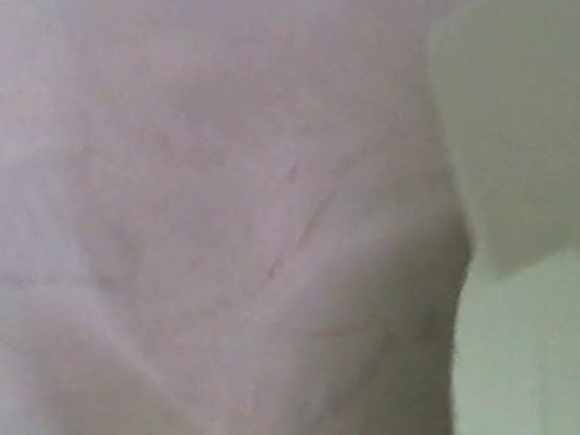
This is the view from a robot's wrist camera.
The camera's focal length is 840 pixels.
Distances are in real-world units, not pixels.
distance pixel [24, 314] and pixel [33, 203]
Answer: 17 millimeters
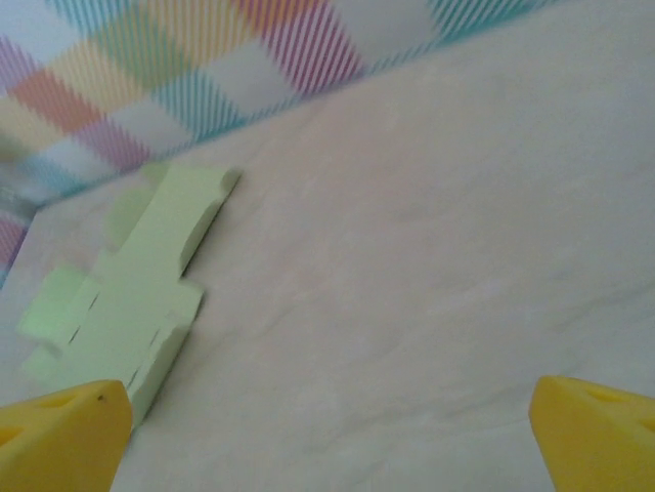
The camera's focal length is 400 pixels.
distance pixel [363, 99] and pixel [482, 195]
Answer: 180 millimeters
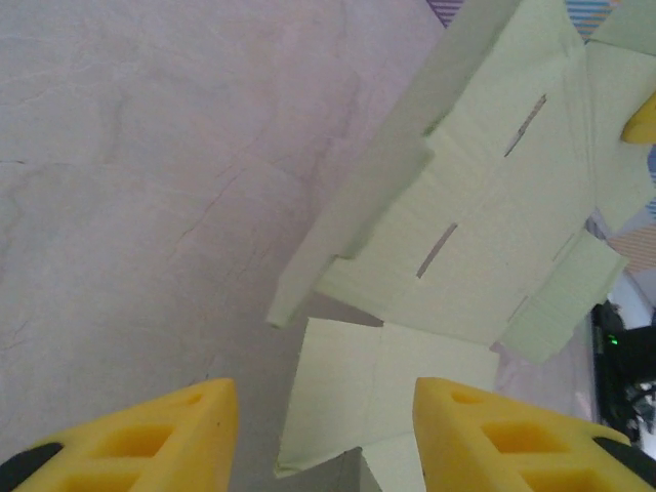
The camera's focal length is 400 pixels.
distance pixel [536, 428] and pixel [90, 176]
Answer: 176 millimeters
